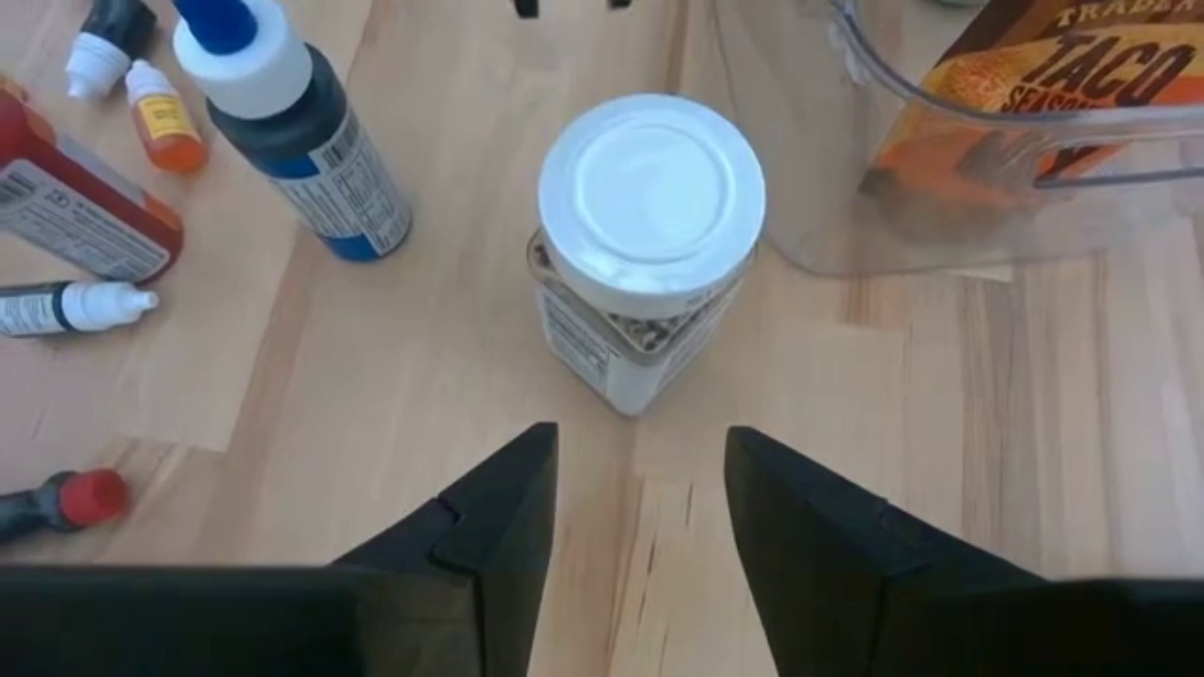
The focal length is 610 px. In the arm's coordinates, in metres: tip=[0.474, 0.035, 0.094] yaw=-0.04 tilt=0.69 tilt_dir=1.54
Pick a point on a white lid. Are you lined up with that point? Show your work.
White lid: pixel (653, 179)
Spot straight below the gripper: (630, 495)
Error right in the picture ~ 0.001 m
Error up in the picture ~ 0.052 m
Picture right, in the arm's axes = (cos(yaw), sin(yaw)) = (cos(-0.04), sin(-0.04)) = (0.999, -0.040)
Picture up, in the arm's axes = (-sin(yaw), cos(yaw)) = (0.040, 0.999)
Move = error right * picture right + error up * picture up = 0.001 * (0.999, -0.040) + 0.052 * (0.040, 0.999) = (0.003, 0.052) m
Goal = tip + move = (0.474, 0.035) + (0.003, 0.052) = (0.477, 0.087) m
Length of the move = sqrt(0.003**2 + 0.052**2) = 0.052 m
Lined up (within 0.02 m)? 0.052 >= 0.02, so no
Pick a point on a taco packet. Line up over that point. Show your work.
Taco packet: pixel (1035, 78)
Spot straight below the gripper: (630, 495)
Error right in the picture ~ 0.103 m
Error up in the picture ~ 0.098 m
Picture right, in the arm's axes = (cos(yaw), sin(yaw)) = (cos(-0.04), sin(-0.04)) = (0.999, -0.040)
Picture up, in the arm's axes = (-sin(yaw), cos(yaw)) = (0.040, 0.999)
Move = error right * picture right + error up * picture up = 0.103 * (0.999, -0.040) + 0.098 * (0.040, 0.999) = (0.107, 0.094) m
Goal = tip + move = (0.474, 0.035) + (0.107, 0.094) = (0.581, 0.129) m
Length of the move = sqrt(0.107**2 + 0.094**2) = 0.142 m
Lined up before the move (within 0.02 m)? 0.142 >= 0.02, so no
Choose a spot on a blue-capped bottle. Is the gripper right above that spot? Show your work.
Blue-capped bottle: pixel (285, 121)
Spot straight below the gripper: (630, 495)
Error right in the picture ~ -0.093 m
Error up in the picture ~ 0.087 m
Picture right, in the arm's axes = (cos(yaw), sin(yaw)) = (cos(-0.04), sin(-0.04)) = (0.999, -0.040)
Picture up, in the arm's axes = (-sin(yaw), cos(yaw)) = (0.040, 0.999)
Move = error right * picture right + error up * picture up = -0.093 * (0.999, -0.040) + 0.087 * (0.040, 0.999) = (-0.089, 0.091) m
Goal = tip + move = (0.474, 0.035) + (-0.089, 0.091) = (0.385, 0.126) m
Length of the move = sqrt((-0.089)**2 + 0.091**2) = 0.127 m
Lined up (within 0.02 m)? 0.127 >= 0.02, so no
